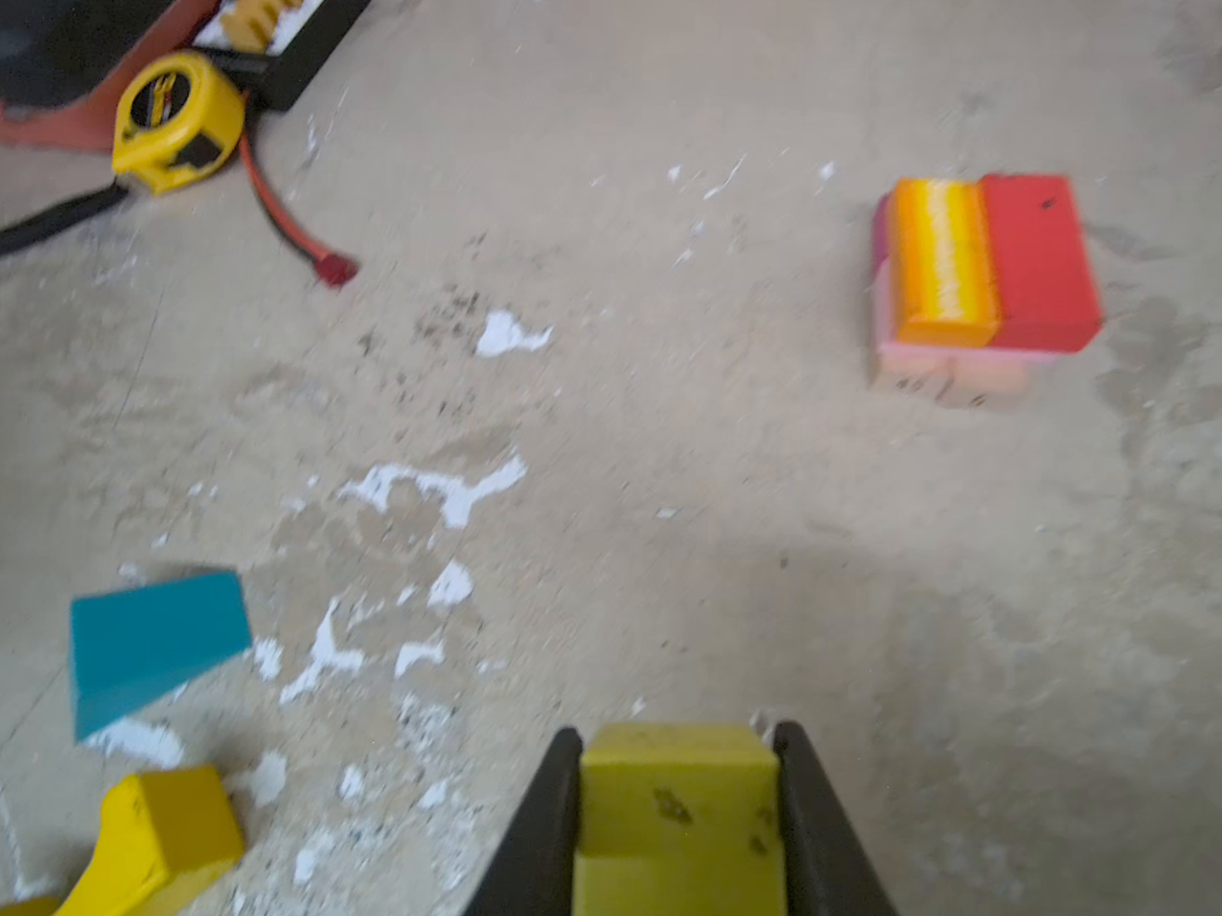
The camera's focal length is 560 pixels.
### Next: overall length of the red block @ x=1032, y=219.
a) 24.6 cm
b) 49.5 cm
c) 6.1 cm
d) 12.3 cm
c

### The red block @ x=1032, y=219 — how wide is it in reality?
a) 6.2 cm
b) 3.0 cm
b

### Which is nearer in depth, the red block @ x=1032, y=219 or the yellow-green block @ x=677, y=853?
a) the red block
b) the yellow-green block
b

